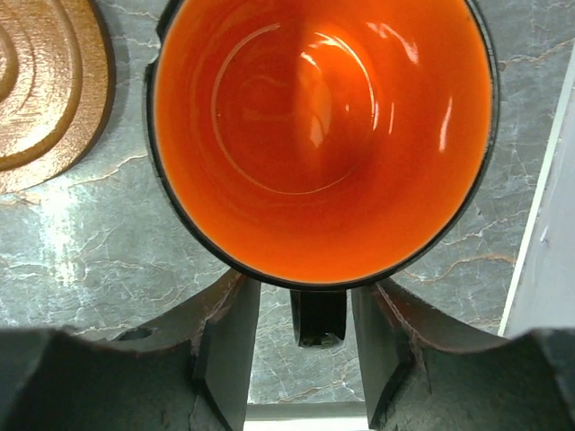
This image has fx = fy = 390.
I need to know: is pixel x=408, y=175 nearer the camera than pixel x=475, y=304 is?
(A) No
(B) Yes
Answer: (B) Yes
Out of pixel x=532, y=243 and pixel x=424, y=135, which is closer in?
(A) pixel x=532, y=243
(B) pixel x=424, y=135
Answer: (B) pixel x=424, y=135
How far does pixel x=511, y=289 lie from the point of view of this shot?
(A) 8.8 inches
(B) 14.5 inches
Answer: (A) 8.8 inches
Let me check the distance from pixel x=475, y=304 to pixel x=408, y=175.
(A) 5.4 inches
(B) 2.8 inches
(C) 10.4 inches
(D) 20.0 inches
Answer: (A) 5.4 inches
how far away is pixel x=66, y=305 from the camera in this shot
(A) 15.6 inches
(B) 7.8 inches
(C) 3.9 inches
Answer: (B) 7.8 inches
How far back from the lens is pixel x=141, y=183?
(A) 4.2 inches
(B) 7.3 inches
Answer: (B) 7.3 inches
